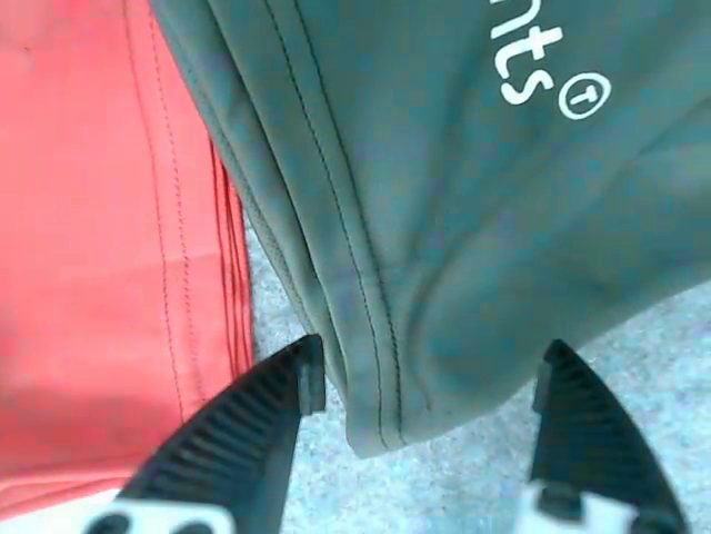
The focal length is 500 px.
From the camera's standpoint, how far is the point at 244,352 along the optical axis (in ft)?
0.55

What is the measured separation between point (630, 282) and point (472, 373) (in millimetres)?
57

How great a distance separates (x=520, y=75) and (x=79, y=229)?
13.5 centimetres

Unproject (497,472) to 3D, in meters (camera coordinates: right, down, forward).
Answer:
(0.060, 0.085, 0.211)

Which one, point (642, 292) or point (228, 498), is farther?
point (642, 292)

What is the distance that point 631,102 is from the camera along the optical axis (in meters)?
0.14

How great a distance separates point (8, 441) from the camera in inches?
5.79

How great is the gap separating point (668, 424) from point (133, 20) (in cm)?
23.7

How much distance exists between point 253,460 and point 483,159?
10.1 centimetres

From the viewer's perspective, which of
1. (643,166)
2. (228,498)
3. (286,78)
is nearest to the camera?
(228,498)

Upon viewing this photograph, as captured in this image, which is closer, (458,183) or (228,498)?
(228,498)

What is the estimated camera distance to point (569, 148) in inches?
5.64

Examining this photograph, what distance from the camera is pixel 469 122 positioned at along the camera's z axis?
0.14 metres

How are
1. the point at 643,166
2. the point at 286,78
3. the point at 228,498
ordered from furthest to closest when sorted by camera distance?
the point at 643,166 → the point at 286,78 → the point at 228,498

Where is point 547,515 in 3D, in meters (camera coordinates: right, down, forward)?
(0.028, 0.036, 0.074)

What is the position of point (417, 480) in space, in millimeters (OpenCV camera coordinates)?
(26, 88, 211)

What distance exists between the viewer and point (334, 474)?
0.683 feet

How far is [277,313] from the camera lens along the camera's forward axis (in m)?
0.17

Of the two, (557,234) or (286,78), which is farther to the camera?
(557,234)

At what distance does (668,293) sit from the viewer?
0.16 meters

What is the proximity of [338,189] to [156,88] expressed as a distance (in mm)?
57

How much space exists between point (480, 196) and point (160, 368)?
4.40 inches

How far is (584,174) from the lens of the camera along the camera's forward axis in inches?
5.76
